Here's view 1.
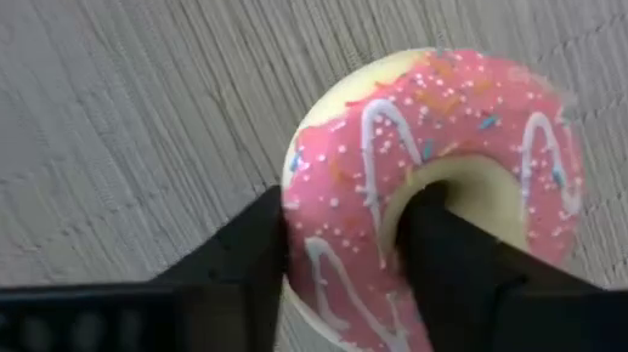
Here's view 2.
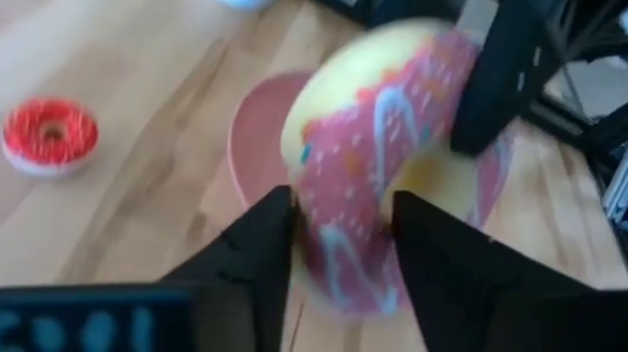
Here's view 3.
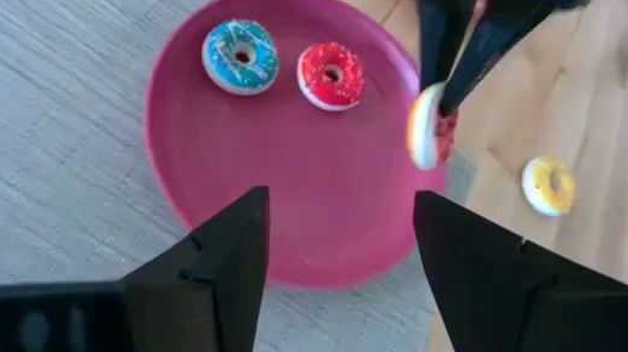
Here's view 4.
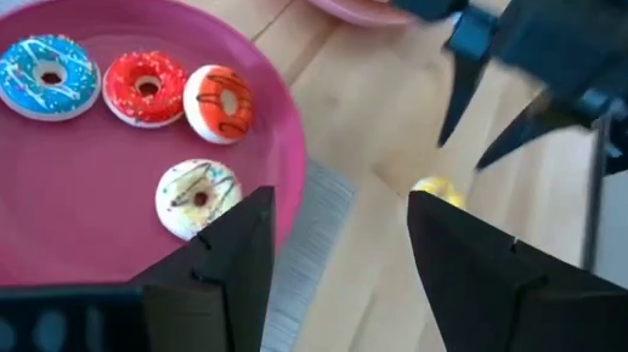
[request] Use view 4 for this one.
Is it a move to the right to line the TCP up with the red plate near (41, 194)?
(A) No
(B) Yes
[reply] A
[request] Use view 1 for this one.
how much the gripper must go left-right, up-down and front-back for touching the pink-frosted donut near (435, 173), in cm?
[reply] Right by 1.9 centimeters / up by 1.6 centimeters / back by 1.2 centimeters
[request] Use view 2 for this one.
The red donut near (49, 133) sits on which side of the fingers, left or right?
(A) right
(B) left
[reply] B
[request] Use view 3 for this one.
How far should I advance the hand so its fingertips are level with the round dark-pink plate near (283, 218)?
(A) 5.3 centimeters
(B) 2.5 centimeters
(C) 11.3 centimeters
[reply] C
